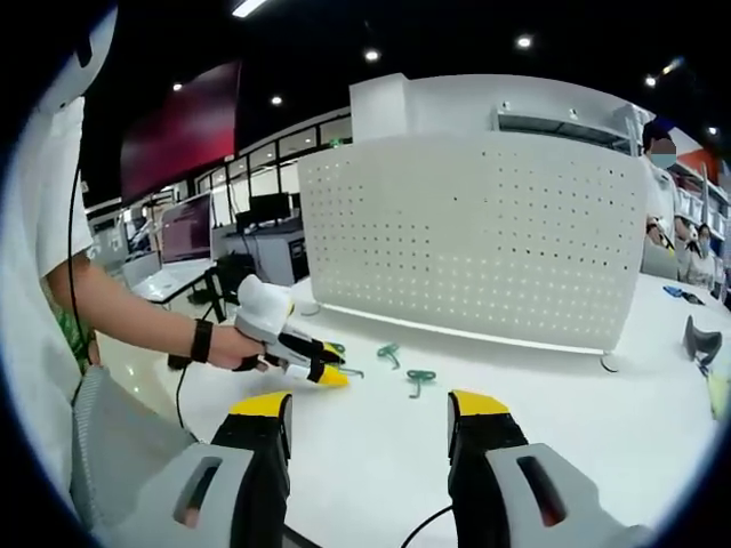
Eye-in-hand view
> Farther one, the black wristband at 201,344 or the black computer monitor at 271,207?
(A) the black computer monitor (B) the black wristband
A
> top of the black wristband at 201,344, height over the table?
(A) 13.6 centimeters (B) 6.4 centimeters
A
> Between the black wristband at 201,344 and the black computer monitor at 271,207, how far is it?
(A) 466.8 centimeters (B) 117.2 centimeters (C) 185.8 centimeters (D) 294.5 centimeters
D
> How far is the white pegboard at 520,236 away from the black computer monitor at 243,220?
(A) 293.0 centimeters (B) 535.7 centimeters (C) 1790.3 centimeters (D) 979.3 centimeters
A
